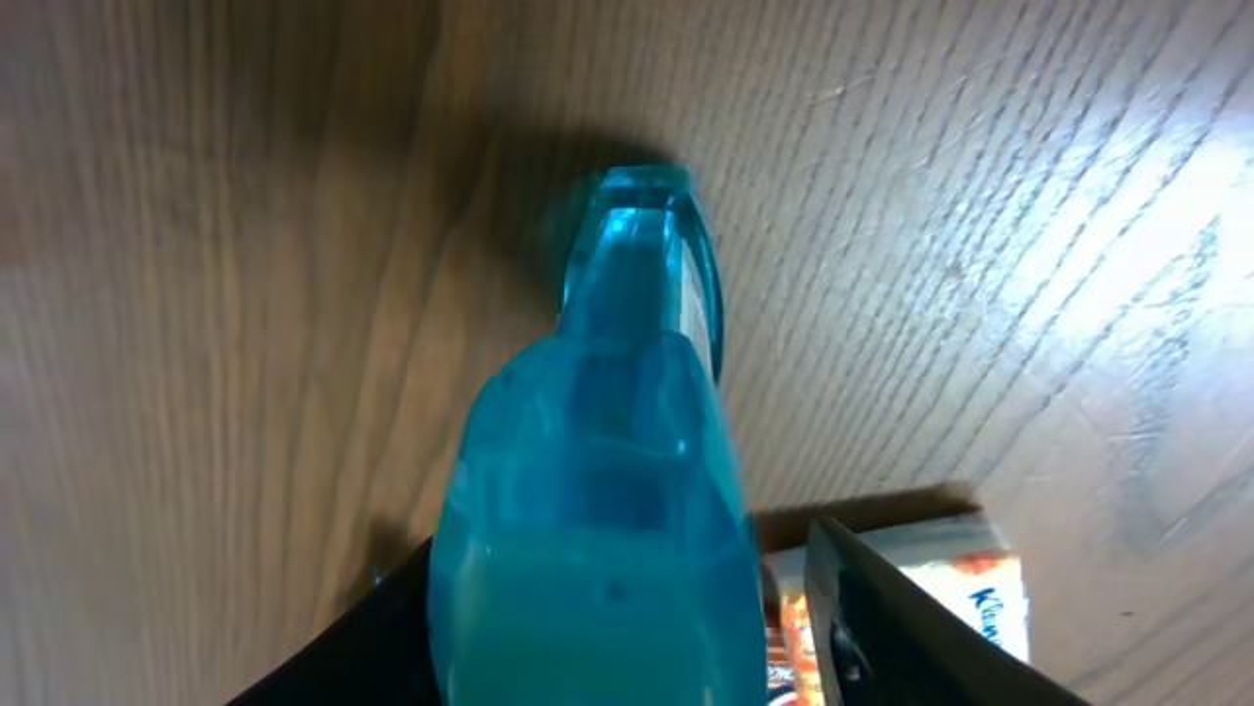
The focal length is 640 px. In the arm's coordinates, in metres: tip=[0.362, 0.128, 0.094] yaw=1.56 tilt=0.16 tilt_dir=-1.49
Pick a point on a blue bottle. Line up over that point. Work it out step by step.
Blue bottle: at (551, 644)
Where the gripper would land: (679, 316)
Error right in the picture ≈ -0.002 m
Error up in the picture ≈ 0.019 m (as if seen from straight overhead; perspective puts the point's pixel below the landing spot)
Picture right, in the arm's axes = (cos(yaw), sin(yaw)) = (cos(1.56), sin(1.56)) = (0.011, 1.000)
Picture up, in the arm's axes = (-sin(yaw), cos(yaw)) = (-1.000, 0.011)
Move = error right * picture right + error up * picture up = -0.002 * (0.011, 1.000) + 0.019 * (-1.000, 0.011) = (-0.019, -0.002) m
Target = tip + move = (0.362, 0.128) + (-0.019, -0.002) = (0.343, 0.126) m
Length of the move = sqrt((-0.019)^2 + (-0.002)^2) = 0.019 m
Already lined up (within 0.02 m)? 0.019 < 0.02, so yes
